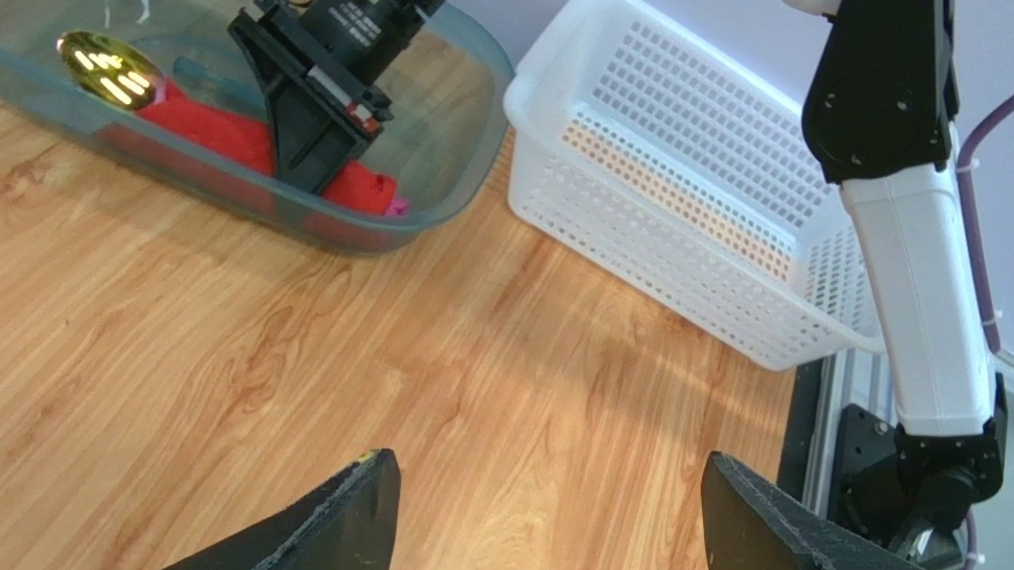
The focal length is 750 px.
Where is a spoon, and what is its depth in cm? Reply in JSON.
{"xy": [113, 72], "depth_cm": 46.9}
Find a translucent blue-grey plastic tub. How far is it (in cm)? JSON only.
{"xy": [1, 2], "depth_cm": 51.4}
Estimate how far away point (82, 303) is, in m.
0.439
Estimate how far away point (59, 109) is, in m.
0.464
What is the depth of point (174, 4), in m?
0.581
